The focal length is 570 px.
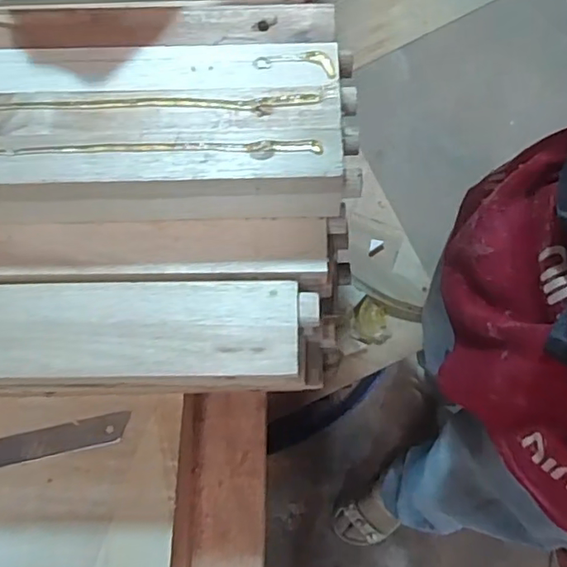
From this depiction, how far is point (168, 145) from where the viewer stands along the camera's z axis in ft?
0.70

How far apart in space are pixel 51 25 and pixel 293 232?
0.13 metres

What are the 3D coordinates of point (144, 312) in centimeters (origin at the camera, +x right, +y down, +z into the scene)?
(-5.8, 1.2, 24.0)

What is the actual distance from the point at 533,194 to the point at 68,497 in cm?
37.8

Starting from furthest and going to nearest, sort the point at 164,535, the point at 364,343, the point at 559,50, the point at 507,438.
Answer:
the point at 559,50 → the point at 364,343 → the point at 507,438 → the point at 164,535

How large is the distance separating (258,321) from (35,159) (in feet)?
0.35

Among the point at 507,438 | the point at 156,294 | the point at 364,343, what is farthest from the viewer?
the point at 364,343

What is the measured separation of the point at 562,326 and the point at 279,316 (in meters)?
0.22

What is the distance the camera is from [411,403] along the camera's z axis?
125.1 cm

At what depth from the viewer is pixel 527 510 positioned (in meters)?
0.52

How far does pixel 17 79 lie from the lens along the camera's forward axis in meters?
0.23

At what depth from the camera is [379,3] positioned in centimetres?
149.1

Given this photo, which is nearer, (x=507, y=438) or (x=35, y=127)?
(x=35, y=127)

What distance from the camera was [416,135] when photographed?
1.41 m

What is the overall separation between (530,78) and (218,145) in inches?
58.04

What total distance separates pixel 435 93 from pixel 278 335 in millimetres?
1367

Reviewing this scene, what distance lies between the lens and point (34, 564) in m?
0.35

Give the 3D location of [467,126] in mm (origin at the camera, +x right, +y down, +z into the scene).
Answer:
(466, -397, 1402)

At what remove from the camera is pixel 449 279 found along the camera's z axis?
1.670ft

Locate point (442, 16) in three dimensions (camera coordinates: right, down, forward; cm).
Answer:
(43.2, -72.4, 149.0)

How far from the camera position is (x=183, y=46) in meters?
0.23

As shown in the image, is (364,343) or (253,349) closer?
(253,349)

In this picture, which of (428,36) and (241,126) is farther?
(428,36)
